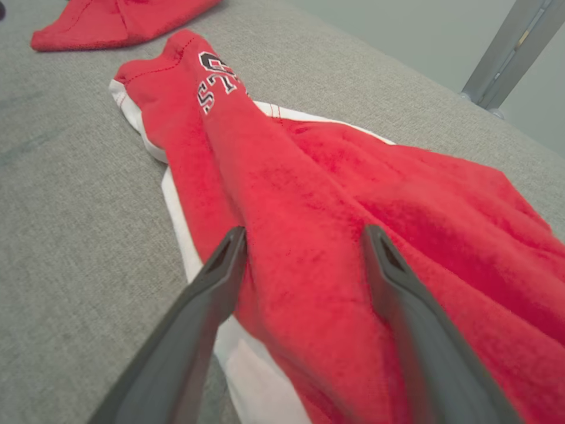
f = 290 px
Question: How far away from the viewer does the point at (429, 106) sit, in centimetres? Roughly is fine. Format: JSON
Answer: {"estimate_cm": 25}

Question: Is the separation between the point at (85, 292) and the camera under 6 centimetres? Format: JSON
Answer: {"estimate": false}

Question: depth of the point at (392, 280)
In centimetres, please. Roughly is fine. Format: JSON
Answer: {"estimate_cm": 8}

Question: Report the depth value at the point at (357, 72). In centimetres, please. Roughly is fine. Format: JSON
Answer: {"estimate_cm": 27}

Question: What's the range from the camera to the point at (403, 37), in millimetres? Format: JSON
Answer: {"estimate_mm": 539}

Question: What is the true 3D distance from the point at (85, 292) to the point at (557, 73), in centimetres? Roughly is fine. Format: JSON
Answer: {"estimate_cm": 63}

